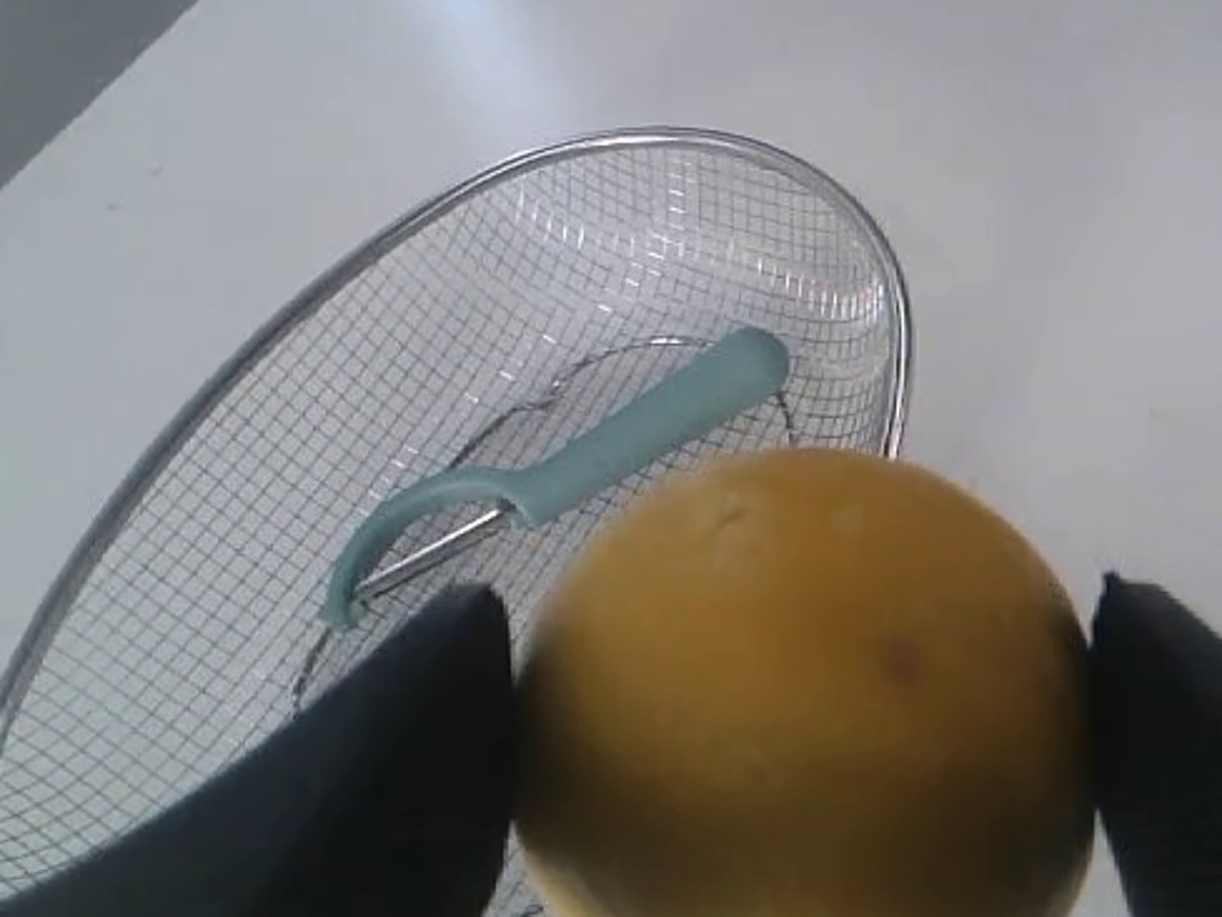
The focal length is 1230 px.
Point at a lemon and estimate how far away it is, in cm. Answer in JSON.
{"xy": [802, 727], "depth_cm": 9.9}
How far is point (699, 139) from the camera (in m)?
0.398
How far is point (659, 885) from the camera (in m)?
0.101
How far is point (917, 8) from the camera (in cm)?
51.7
